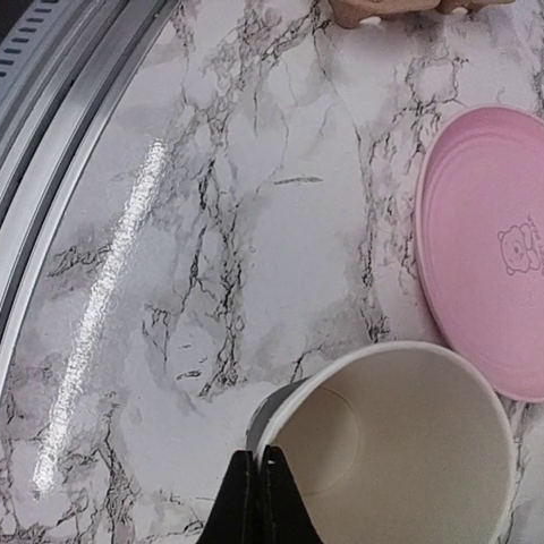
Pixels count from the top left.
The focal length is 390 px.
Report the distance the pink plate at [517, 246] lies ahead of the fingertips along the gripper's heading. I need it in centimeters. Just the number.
14.6
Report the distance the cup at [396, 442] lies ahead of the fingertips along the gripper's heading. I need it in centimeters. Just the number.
3.4
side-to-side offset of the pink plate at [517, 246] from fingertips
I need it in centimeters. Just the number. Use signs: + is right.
18.0
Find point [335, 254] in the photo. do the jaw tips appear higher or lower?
lower
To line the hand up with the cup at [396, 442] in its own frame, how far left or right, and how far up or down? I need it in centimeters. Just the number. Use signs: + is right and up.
[5.7, -3.7]
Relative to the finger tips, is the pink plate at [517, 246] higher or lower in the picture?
higher
